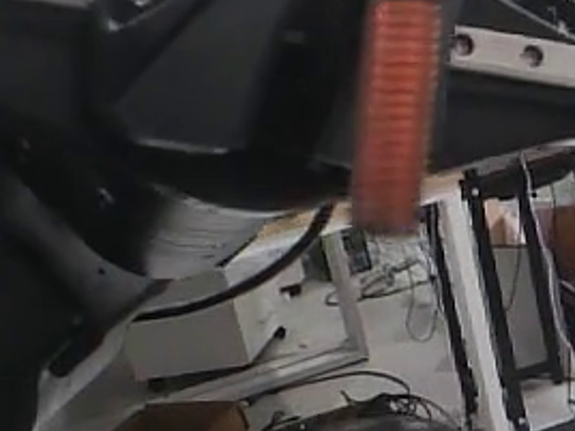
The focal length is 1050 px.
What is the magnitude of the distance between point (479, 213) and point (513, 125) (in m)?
1.971

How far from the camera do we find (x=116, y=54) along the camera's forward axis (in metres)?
0.159

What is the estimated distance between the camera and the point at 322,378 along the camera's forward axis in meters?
3.119

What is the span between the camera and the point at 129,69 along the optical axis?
0.520ft

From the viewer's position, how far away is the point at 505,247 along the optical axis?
8.597 ft

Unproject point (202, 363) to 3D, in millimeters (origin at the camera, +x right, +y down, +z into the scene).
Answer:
(-267, 468, 3330)

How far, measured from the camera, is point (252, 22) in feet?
0.489

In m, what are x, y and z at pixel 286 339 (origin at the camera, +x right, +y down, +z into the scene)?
(-0.004, 0.414, 3.482)

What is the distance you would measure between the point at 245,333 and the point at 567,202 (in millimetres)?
1131

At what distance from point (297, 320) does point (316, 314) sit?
0.071 metres

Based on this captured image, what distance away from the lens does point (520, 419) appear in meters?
2.239

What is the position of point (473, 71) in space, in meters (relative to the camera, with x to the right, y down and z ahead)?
(0.034, -0.026, 0.190)

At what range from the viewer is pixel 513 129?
192 millimetres

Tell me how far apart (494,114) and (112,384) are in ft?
11.376

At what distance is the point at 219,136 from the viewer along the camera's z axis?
0.157m

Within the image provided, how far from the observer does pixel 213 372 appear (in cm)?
334.1
